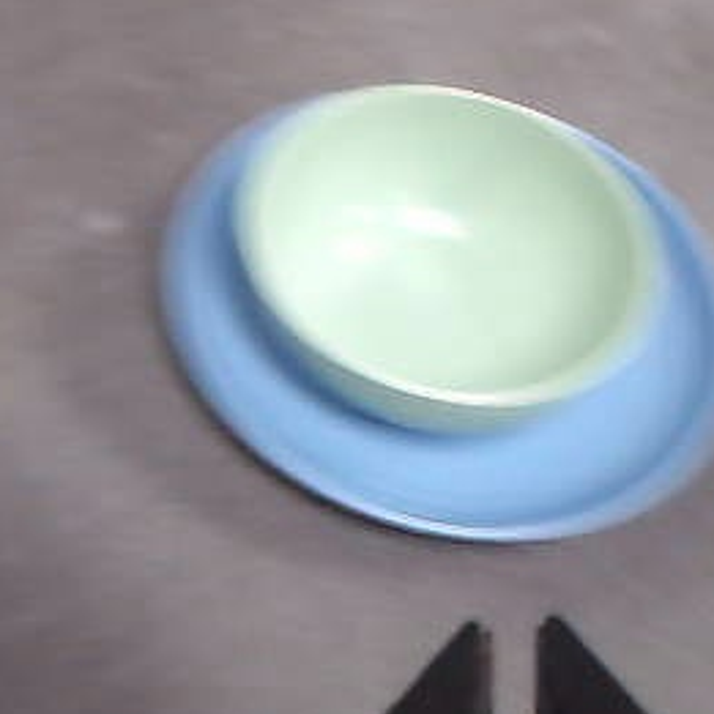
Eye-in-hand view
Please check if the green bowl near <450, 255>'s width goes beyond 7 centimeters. Yes.
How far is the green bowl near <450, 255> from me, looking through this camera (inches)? 18.3 inches.
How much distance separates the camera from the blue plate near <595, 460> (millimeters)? 429 millimeters.
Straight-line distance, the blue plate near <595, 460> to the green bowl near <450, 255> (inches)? 3.8 inches.
